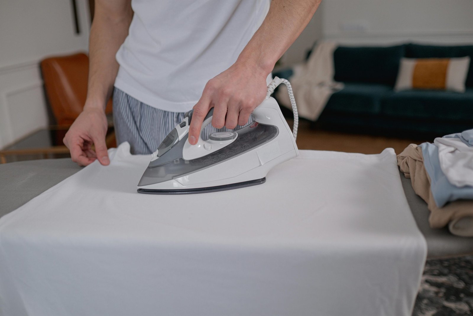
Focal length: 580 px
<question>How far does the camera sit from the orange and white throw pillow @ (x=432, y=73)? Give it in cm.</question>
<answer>400.7</answer>
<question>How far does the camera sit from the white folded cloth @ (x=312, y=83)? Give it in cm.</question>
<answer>442.1</answer>
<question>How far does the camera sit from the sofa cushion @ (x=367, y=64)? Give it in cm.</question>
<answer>442.7</answer>
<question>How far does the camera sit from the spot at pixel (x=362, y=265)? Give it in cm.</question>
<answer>176.3</answer>
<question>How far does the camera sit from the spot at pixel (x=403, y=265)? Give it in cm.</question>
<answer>175.5</answer>
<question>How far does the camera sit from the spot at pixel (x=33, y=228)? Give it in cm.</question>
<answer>182.9</answer>
